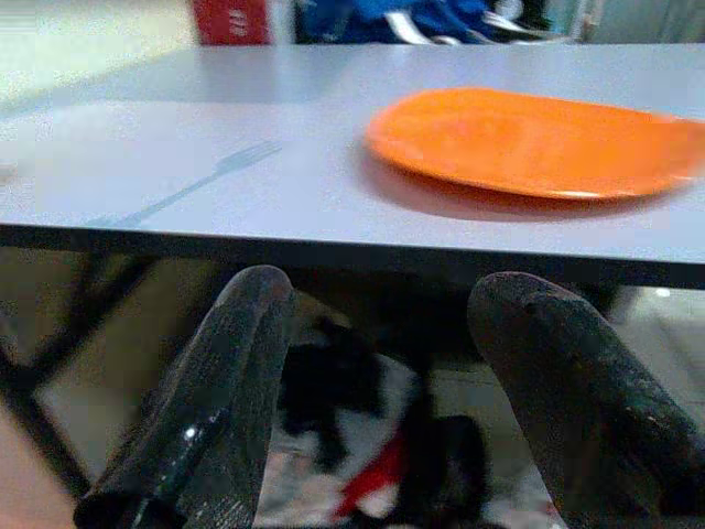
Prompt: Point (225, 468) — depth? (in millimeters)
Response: Approx. 60 mm.

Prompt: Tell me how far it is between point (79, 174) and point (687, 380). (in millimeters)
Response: Approx. 1112 mm.

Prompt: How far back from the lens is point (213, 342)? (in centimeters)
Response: Approx. 6.7 cm.

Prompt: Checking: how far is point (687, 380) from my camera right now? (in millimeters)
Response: Approx. 917 mm.

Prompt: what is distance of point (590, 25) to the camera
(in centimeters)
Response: Approx. 111.1 cm.

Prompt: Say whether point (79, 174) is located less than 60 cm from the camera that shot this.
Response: Yes.

